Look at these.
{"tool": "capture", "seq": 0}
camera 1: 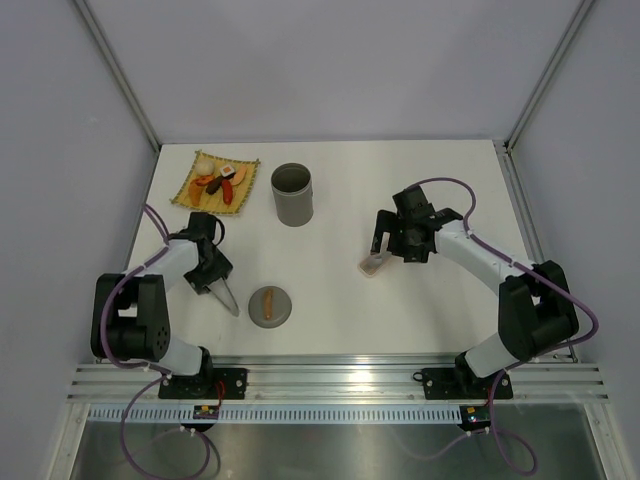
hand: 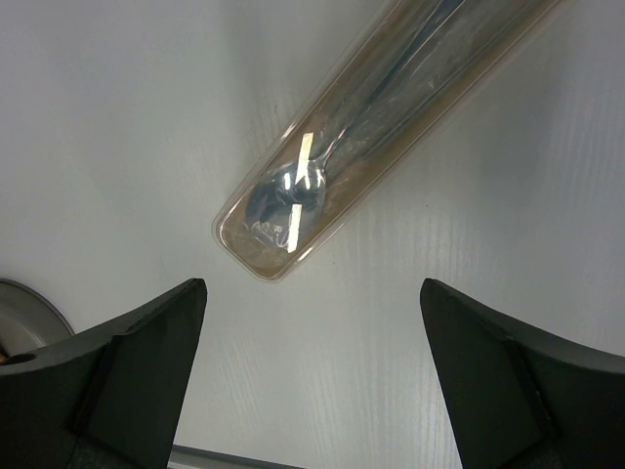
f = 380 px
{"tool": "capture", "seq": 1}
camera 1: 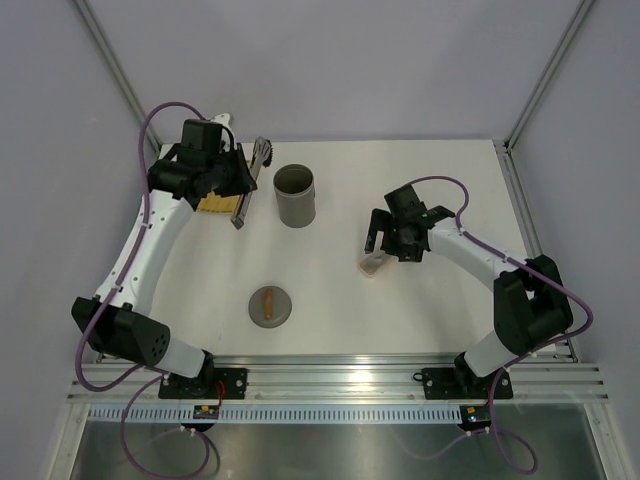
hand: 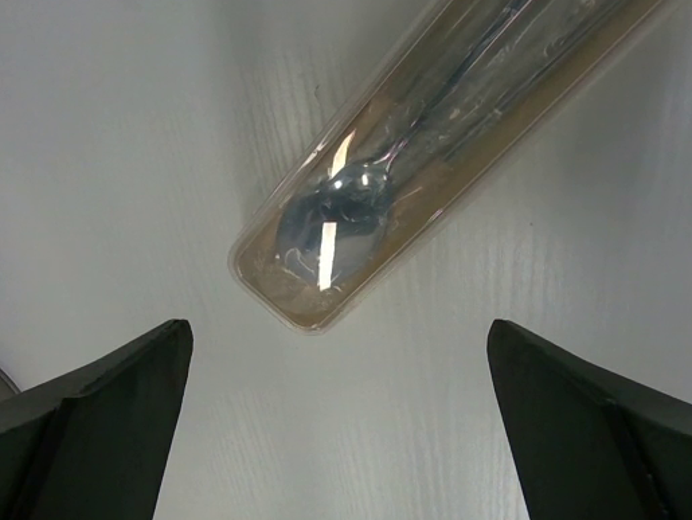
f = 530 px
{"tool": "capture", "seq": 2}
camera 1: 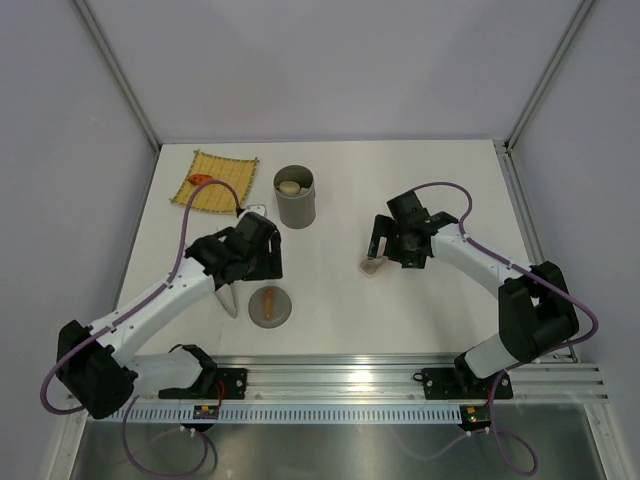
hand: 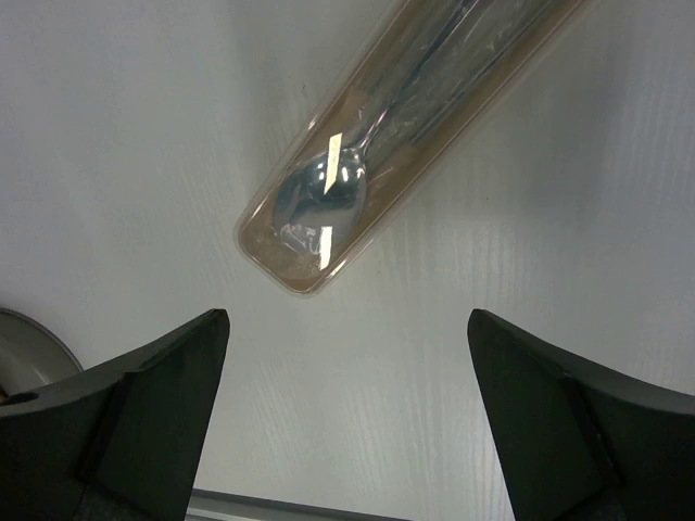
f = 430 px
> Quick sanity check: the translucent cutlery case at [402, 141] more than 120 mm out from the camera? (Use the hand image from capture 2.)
yes
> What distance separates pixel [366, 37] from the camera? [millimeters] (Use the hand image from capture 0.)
166
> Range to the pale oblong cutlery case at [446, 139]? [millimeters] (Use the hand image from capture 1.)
179
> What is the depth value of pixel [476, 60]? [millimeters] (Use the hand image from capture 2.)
153
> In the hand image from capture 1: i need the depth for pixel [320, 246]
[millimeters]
193
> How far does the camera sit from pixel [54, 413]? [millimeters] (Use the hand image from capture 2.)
65
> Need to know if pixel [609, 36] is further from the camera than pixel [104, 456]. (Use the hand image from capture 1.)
yes
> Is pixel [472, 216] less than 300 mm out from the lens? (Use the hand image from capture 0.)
yes
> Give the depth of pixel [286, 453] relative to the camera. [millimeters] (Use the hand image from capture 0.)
315
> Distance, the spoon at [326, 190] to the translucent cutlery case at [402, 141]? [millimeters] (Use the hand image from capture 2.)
37
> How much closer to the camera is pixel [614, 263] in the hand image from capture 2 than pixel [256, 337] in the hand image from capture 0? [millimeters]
85
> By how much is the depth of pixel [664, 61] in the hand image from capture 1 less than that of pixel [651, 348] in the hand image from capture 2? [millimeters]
33
